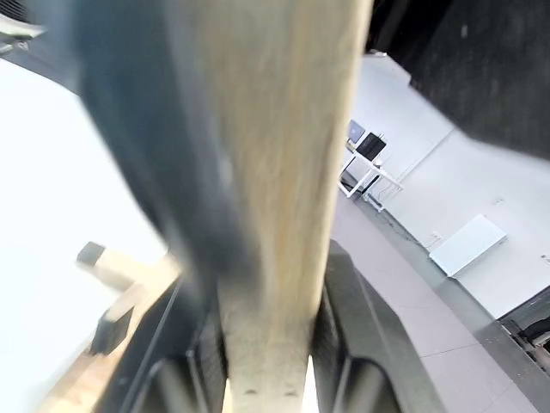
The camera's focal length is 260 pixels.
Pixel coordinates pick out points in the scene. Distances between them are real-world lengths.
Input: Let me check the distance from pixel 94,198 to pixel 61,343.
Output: 22.2 centimeters
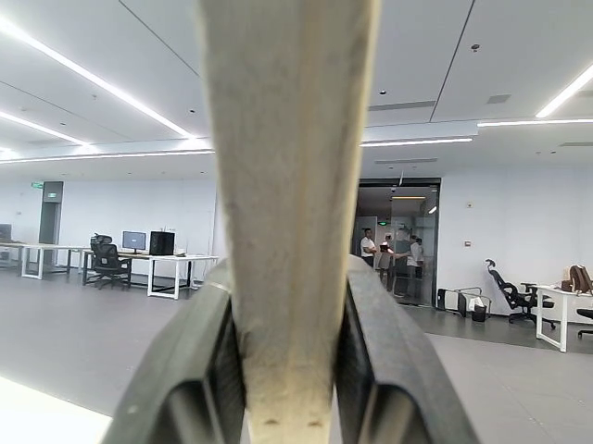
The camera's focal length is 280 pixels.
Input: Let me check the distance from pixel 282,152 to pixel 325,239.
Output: 1.8 centimeters
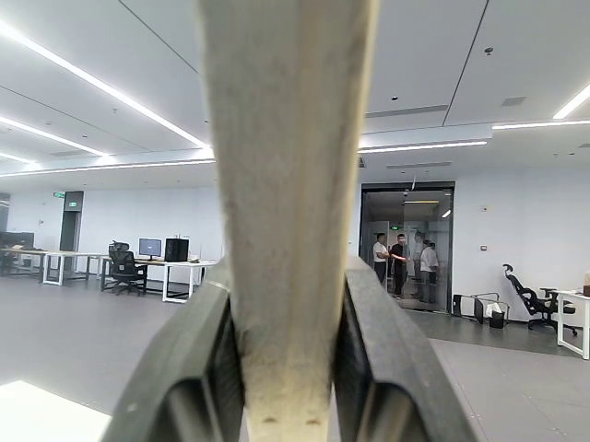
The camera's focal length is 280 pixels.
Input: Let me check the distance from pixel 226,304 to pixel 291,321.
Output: 1.5 centimeters
